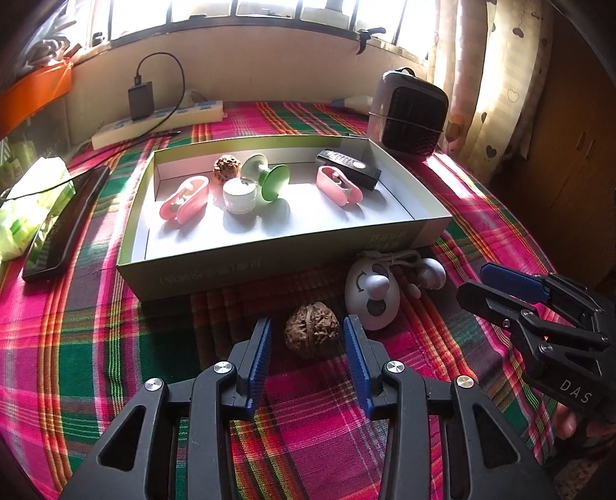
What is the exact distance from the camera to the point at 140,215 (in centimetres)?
14.0

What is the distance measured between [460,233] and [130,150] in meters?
0.45

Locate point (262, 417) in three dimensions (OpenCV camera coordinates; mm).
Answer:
(-22, 77, 97)

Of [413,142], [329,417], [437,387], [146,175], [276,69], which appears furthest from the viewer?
[276,69]

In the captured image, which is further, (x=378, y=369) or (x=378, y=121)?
(x=378, y=121)

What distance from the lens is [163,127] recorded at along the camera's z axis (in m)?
0.30

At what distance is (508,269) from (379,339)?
0.357 ft

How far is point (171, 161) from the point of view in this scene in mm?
190

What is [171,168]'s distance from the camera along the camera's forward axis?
0.641 ft

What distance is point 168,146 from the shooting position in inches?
10.15

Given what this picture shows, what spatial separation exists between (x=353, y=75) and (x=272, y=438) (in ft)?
2.19

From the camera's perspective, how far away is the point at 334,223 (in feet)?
0.63

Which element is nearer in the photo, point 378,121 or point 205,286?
point 205,286

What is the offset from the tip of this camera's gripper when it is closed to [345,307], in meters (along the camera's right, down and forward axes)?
(0.024, -0.006, 0.015)

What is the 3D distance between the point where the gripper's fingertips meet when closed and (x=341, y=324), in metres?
0.02

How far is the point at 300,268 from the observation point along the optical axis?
0.15 meters

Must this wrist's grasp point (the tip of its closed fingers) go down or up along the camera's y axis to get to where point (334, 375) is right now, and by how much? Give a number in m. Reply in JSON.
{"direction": "down", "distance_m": 0.027}

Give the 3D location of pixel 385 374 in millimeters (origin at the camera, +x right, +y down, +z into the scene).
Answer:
(27, 40, 74)

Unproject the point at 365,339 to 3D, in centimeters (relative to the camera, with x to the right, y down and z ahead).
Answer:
(2.5, 3.3, 9.6)

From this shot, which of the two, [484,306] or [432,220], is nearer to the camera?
[484,306]

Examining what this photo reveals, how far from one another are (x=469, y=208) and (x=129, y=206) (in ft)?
1.34

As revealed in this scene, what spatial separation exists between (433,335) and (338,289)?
7.4 cm

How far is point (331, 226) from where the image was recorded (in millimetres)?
190

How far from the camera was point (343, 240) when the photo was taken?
0.14m

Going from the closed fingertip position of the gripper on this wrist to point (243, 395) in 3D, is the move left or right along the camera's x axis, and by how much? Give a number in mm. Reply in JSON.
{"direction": "left", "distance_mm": 22}

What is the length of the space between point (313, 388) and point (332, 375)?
0.01 metres

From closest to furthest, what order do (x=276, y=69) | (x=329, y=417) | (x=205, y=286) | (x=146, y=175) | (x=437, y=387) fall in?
(x=437, y=387)
(x=329, y=417)
(x=205, y=286)
(x=146, y=175)
(x=276, y=69)
